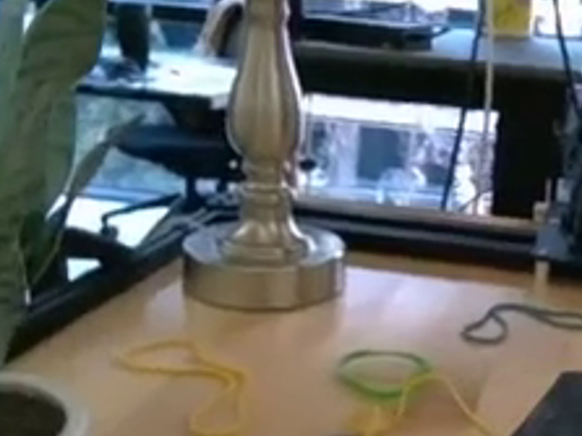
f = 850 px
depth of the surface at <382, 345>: 58.8 cm
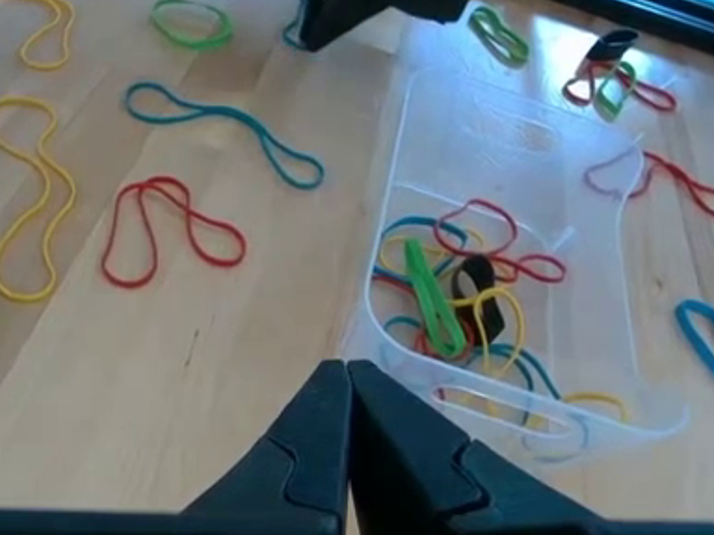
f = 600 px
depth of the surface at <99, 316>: 28.1 cm
